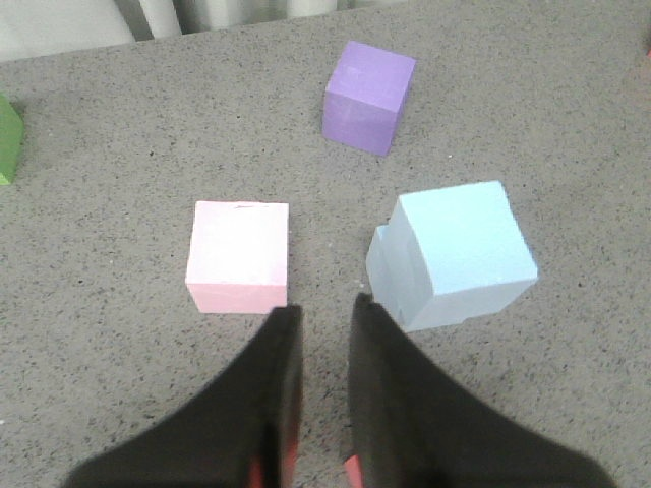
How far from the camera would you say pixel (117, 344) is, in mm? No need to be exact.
345 mm
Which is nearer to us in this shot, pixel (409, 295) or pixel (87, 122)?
Pixel (409, 295)
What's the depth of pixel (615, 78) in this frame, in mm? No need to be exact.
496 mm
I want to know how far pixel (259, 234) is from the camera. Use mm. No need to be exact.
324 mm
